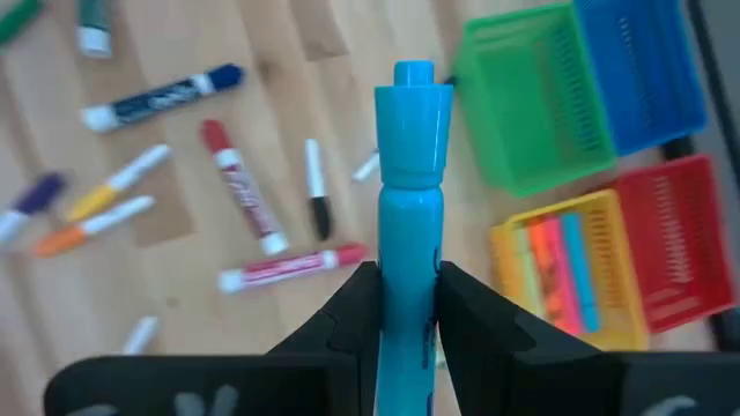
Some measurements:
- What depth would a depth sensor at the camera report for the bright light-blue plastic marker at (412, 184)?
- 3.5 inches
- Report the depth value at the spot at pixel (49, 127).
- 11.3 inches
- How far back from the lens is the spot at pixel (194, 291)?
- 12.1 inches
- The spot at pixel (708, 282) nearer to the lens than the spot at pixel (408, 234)? Write 1 for yes and 0 for no.
- 0
